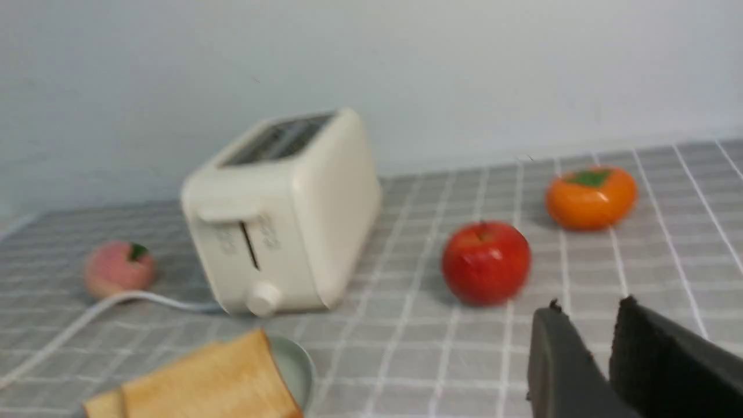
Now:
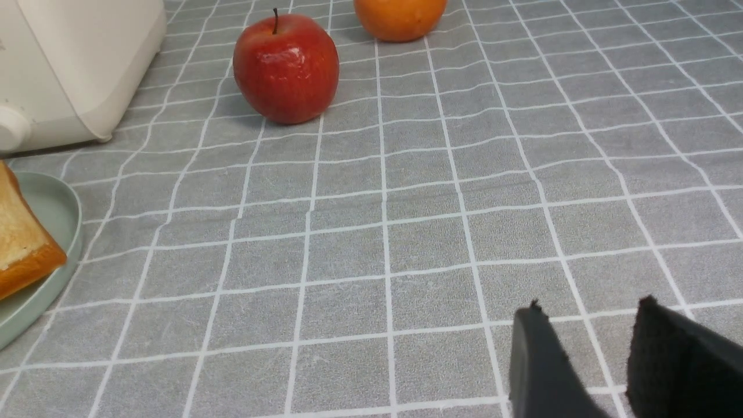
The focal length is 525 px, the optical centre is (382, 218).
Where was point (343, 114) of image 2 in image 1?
[531, 300]
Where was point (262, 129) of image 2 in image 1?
[457, 307]
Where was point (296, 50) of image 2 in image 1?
[496, 254]
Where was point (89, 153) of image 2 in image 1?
[318, 319]
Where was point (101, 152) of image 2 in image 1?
[326, 318]
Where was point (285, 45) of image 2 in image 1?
[488, 250]
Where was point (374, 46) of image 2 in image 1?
[560, 234]
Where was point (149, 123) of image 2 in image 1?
[363, 294]
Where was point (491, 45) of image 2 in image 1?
[680, 241]
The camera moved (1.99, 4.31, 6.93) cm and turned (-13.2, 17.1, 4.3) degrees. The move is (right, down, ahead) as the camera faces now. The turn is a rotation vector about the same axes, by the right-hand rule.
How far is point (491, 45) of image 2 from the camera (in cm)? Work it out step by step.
In image 1: (680, 241)
Lens distortion: small
Without the rotation = (680, 241) rotated by (13.2, -17.1, -4.3) degrees = (498, 107)
Shift in y = 107 - 45 = 62 px
Pixels from centre = 107 - 218 = -111 px
Depth = (focal length * move down - pixels from centre * move ahead) / shift = (525 * 4.31 - (-111) * 6.93) / 62 = (2262.75 - (-769.23)) / 62 = 3031.98 / 62 = 48.9 cm
